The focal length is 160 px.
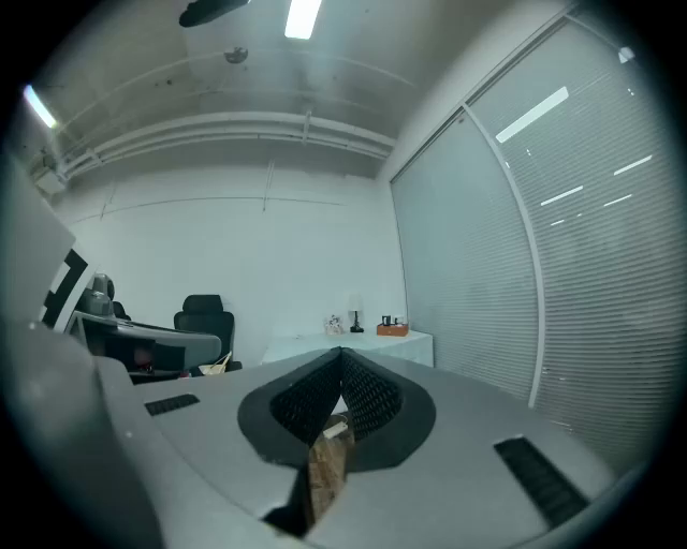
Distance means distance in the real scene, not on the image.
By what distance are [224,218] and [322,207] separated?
1.019 meters

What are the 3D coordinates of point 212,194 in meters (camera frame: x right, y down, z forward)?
(-1.394, -0.828, 1.342)

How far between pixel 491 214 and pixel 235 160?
2.463 meters

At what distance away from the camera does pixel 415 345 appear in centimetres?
109.7

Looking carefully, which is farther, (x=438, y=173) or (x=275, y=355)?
(x=438, y=173)

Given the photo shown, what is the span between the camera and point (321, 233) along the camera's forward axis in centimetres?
163.6

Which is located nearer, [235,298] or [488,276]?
[488,276]

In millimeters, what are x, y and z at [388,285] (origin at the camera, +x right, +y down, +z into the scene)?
(481, 143, 1734)

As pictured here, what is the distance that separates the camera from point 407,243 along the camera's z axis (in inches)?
58.20

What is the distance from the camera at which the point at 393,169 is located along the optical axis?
159.5 cm

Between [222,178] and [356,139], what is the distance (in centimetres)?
153.6

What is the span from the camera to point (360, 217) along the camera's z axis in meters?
1.808

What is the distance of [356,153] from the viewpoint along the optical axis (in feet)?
6.578

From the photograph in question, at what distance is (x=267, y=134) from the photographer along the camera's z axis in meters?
1.243

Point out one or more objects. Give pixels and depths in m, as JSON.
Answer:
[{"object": "low brown box", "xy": [394, 329], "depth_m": 1.250}]

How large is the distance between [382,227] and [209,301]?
6.216 ft

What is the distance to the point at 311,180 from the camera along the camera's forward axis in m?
1.715

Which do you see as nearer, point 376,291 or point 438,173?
point 438,173
